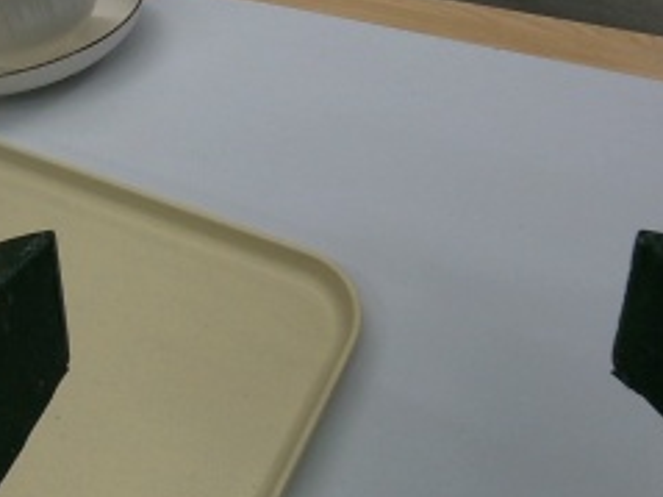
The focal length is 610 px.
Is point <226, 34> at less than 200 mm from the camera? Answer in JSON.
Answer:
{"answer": false}
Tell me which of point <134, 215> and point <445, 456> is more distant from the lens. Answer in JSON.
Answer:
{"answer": "point <134, 215>"}
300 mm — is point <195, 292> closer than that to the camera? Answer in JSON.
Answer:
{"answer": true}
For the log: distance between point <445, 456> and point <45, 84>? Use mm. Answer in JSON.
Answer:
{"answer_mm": 287}
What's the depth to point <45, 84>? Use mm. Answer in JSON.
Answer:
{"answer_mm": 331}
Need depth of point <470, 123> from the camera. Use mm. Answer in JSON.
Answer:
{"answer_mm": 331}
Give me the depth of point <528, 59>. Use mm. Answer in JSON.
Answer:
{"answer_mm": 374}
